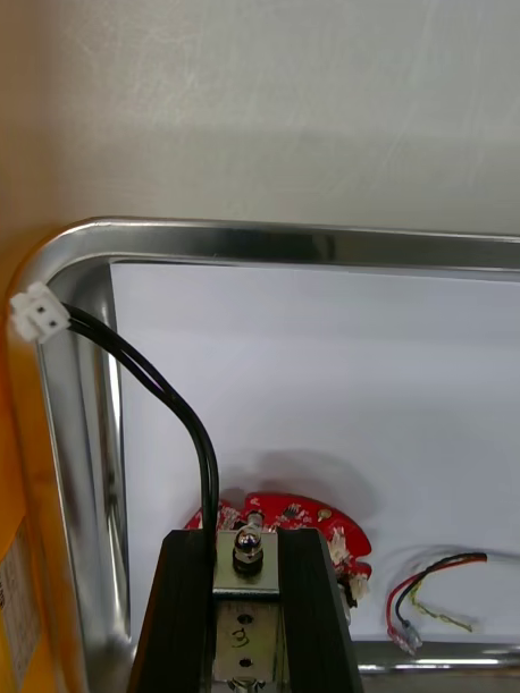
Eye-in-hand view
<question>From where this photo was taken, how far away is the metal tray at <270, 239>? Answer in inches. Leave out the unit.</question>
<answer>5</answer>
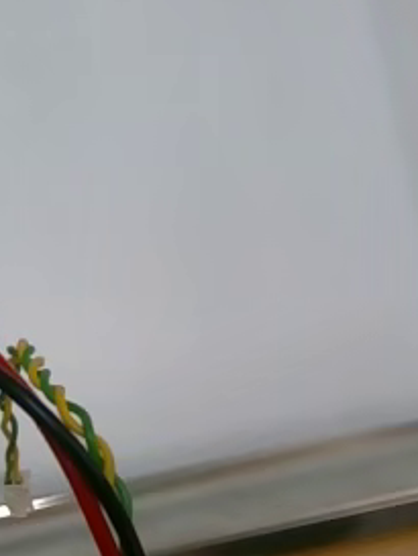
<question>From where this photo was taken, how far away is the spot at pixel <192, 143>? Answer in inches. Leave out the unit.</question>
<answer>9</answer>
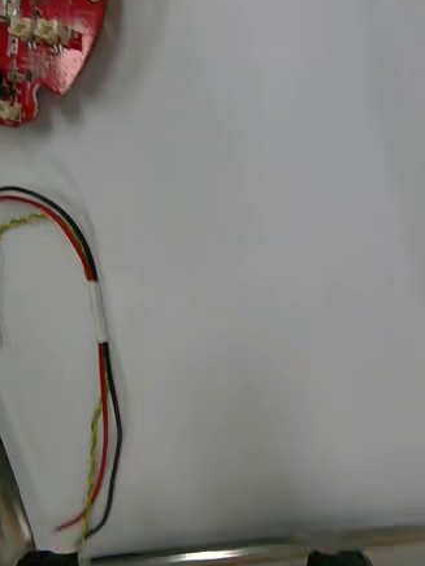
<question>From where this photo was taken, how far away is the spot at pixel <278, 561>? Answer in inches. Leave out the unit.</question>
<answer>8</answer>
